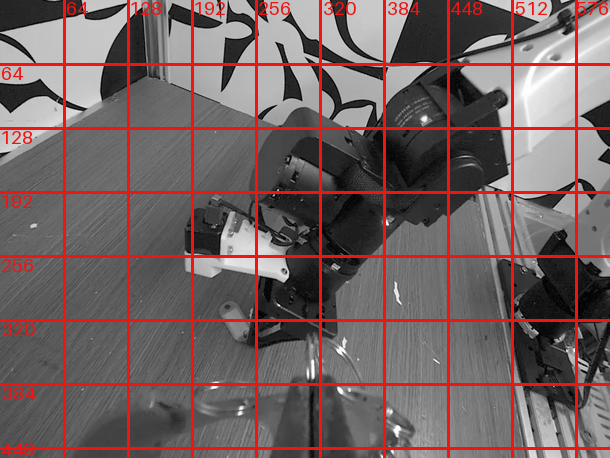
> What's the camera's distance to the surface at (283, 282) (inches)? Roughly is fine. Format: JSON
{"value_in": 12}
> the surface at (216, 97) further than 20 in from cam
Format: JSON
{"value": true}
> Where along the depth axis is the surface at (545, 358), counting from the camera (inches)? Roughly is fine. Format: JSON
{"value_in": 17}
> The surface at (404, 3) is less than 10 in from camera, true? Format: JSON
{"value": false}
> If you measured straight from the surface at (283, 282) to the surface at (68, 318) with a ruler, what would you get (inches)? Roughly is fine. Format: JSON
{"value_in": 9}
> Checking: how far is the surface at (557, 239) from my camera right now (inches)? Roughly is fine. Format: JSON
{"value_in": 17}
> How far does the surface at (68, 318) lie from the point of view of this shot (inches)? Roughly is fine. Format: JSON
{"value_in": 14}
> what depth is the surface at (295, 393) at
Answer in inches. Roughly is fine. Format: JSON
{"value_in": 3}
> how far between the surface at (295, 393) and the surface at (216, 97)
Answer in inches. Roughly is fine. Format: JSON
{"value_in": 30}
